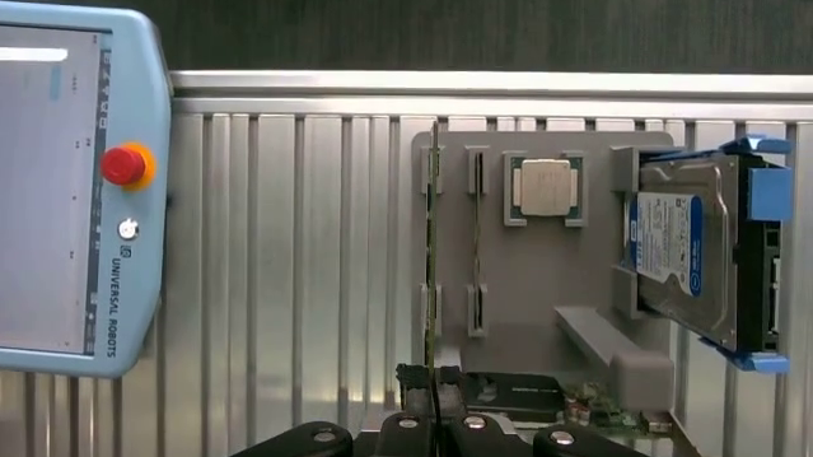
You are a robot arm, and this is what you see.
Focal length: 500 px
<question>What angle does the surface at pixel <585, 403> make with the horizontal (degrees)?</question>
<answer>approx. 89 deg</answer>
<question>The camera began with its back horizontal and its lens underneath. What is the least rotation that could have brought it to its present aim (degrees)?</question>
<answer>approx. 6 deg</answer>
